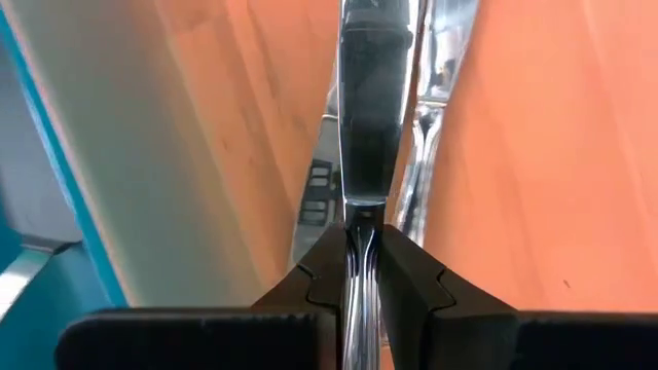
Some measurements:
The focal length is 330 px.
Need to know how much deeper the point at (637, 283) is than the point at (361, 165). 4.0 centimetres.
Ranking the point at (475, 281) and the thin silver knife at (366, 144) by distance from the camera, which comes out farther? The point at (475, 281).
I'd like the distance from the camera to the point at (518, 136). 14.0 centimetres.
Estimate the real-world distance between the point at (531, 84) and the thin silver knife at (366, 144). 8.8 centimetres.
Determine whether the point at (575, 116) is located at a distance greater than 6 centimetres from the camera. (Y/N) Y.
